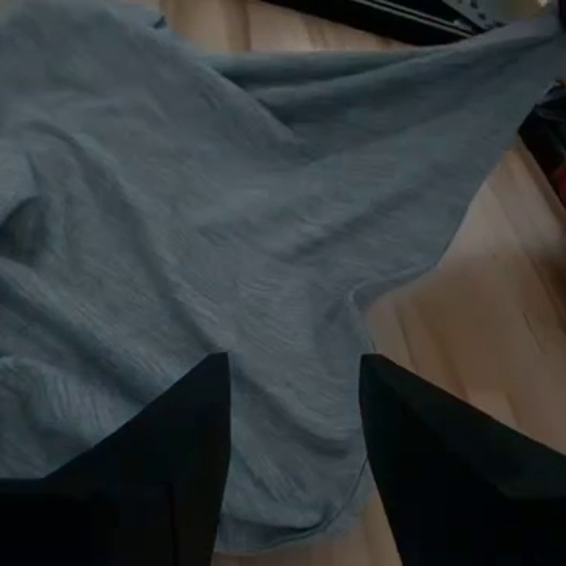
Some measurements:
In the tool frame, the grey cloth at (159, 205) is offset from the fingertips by 51 millimeters left, 8 millimeters up and 135 millimeters forward.
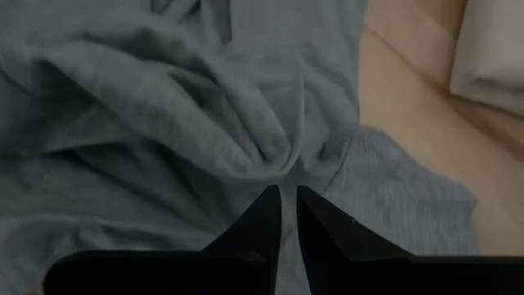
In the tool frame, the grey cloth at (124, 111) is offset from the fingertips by 86 millimeters left, 24 millimeters up and 45 millimeters forward.
